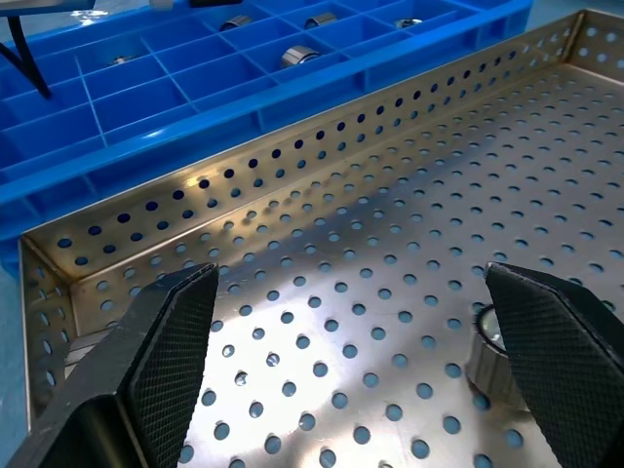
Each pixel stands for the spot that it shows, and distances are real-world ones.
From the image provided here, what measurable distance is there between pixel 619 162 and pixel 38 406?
0.319 metres

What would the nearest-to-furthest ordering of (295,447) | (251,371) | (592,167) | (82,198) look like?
(295,447) < (251,371) < (82,198) < (592,167)

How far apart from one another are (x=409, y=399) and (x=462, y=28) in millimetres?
235

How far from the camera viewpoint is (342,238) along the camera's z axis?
21.5 cm

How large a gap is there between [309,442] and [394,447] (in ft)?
0.103

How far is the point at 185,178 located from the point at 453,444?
0.573 feet

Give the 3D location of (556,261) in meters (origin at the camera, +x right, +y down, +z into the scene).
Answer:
(0.124, 0.013, 0.190)

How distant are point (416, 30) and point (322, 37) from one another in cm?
7.8

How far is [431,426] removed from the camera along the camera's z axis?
5.68 inches

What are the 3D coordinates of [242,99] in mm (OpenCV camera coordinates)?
(-35, -75, 213)

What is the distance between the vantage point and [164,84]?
284 millimetres

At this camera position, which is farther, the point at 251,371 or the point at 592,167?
the point at 592,167

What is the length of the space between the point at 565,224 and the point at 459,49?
0.140 metres

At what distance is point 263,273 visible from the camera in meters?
0.206

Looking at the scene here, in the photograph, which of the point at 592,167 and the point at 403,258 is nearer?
the point at 403,258

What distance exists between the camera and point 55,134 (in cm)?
26.4

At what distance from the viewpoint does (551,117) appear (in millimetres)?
273

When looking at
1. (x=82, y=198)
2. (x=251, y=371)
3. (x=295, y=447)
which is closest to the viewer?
(x=295, y=447)

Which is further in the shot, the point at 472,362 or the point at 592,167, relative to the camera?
the point at 592,167

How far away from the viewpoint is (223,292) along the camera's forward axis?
19.9 centimetres

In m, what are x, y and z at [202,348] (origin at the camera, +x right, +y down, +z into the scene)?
(-0.023, 0.026, 0.087)

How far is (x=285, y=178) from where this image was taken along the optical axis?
0.246m

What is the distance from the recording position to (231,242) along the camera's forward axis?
8.74 inches
